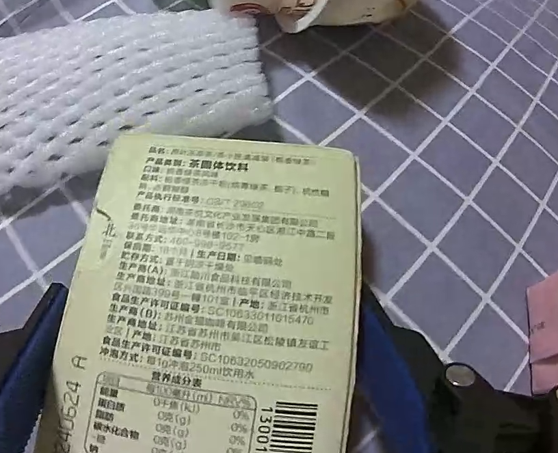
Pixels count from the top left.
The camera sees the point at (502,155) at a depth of 15.9cm.
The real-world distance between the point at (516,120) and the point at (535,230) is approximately 5.4cm.
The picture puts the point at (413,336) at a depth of 9.2cm.
